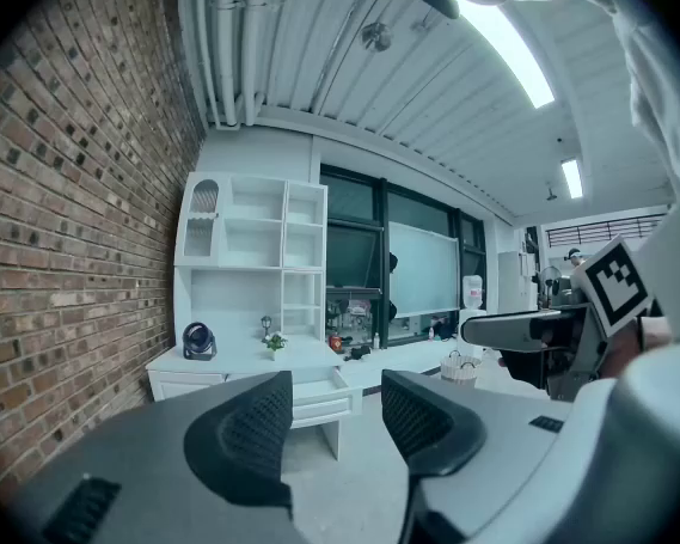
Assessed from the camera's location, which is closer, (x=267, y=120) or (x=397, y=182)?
(x=267, y=120)

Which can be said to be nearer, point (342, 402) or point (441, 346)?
point (342, 402)

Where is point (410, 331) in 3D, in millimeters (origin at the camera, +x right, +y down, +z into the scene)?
(1038, 869, 2483)

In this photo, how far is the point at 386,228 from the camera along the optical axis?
87.45 inches

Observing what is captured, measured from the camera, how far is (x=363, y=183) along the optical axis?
7.544 ft

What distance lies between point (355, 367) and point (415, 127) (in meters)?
2.691

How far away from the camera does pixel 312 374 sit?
88.9cm

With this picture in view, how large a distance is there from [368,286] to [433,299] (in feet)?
3.772

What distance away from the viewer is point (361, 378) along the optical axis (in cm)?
159.4

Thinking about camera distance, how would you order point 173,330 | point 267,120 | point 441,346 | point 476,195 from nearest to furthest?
1. point 173,330
2. point 267,120
3. point 441,346
4. point 476,195

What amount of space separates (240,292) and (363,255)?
142.7 centimetres

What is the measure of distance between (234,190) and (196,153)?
0.592 metres

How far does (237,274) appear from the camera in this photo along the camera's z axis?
1.317m

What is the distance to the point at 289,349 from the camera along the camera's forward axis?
103.4 cm

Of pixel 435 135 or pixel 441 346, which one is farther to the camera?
pixel 441 346

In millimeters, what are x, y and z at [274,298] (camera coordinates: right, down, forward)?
(-535, 212, 1412)

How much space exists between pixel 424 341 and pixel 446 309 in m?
0.707

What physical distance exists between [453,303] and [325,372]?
2734 millimetres

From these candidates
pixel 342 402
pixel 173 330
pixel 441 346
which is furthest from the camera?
pixel 441 346

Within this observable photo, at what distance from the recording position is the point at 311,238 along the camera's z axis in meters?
1.495

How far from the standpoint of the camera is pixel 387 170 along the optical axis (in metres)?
2.153

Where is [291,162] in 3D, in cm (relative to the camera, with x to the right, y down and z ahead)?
(-46.8, -107.6, 159.4)

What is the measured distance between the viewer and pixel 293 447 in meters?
0.893
